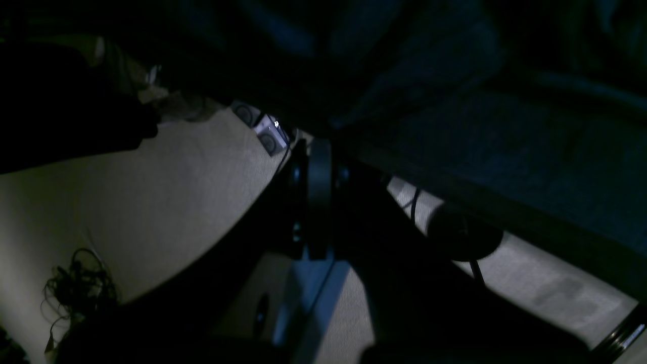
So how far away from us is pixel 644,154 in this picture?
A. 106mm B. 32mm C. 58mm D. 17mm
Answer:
A
